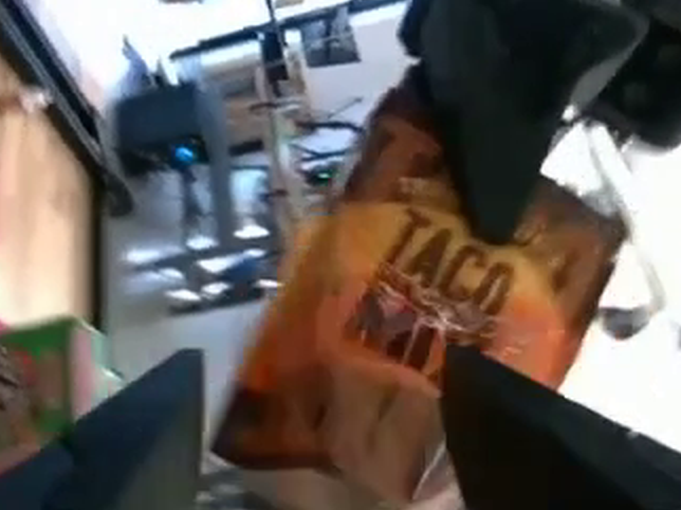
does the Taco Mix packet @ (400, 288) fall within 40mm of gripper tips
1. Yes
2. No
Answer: 2
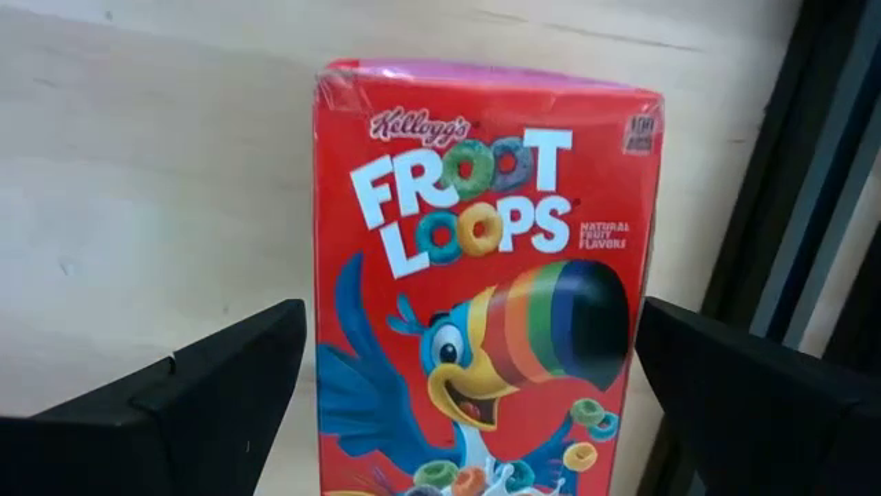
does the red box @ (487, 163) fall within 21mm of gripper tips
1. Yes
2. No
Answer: 2
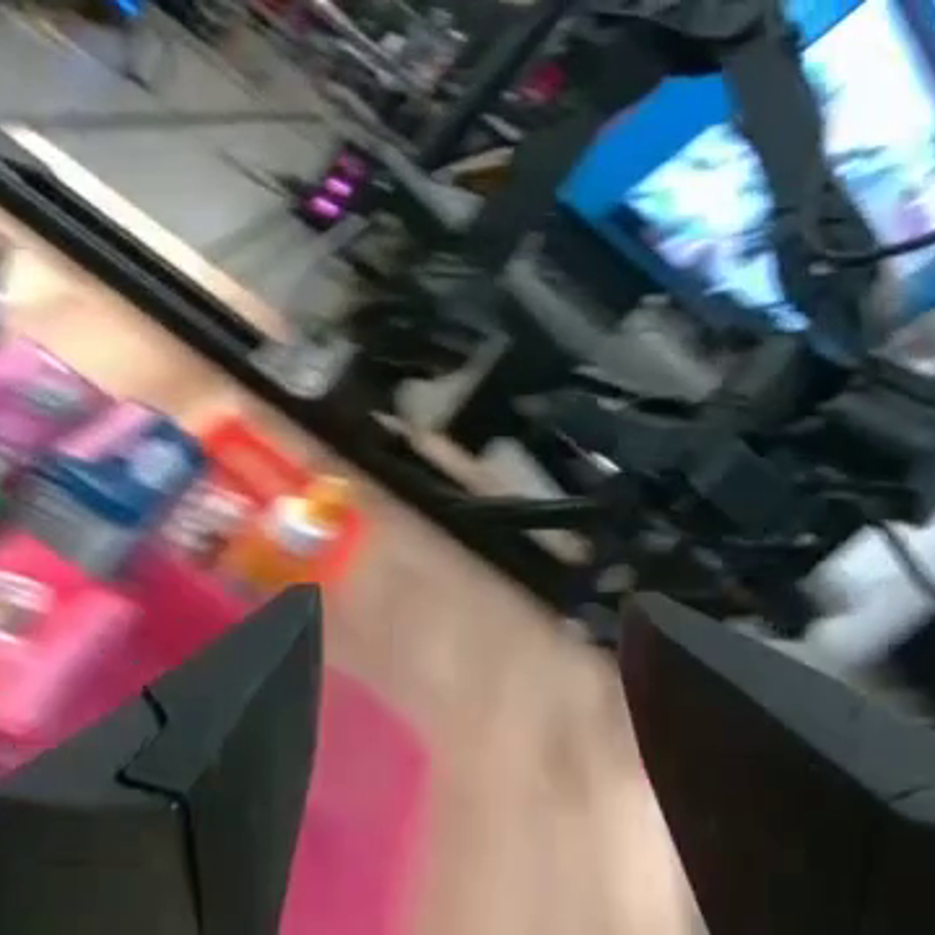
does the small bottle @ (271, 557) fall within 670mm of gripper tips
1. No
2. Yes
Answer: 2
